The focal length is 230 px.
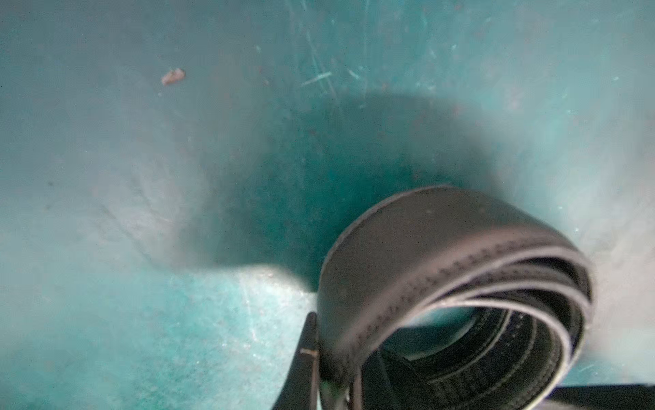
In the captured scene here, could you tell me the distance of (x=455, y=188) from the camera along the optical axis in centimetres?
8.6

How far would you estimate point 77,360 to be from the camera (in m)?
0.106

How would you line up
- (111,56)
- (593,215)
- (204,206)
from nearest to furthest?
(111,56)
(204,206)
(593,215)

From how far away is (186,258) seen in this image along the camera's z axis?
89 mm

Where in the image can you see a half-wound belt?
(425, 248)

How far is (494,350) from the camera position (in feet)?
0.374

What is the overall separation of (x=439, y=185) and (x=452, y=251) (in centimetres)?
3.2

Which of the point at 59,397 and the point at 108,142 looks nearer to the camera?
the point at 108,142

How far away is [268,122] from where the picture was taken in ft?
0.236

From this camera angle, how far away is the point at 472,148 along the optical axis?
8.4 cm

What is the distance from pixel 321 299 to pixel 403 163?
2.17 inches

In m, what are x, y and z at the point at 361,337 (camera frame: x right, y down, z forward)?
(0.010, 0.035, 0.063)

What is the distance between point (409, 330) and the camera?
121mm

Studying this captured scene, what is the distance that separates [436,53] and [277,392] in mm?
172

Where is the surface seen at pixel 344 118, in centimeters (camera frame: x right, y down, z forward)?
(0.6, -2.5, 7.4)

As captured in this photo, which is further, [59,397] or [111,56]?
[59,397]

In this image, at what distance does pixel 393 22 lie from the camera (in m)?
0.065

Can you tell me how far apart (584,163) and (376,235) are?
0.298 ft
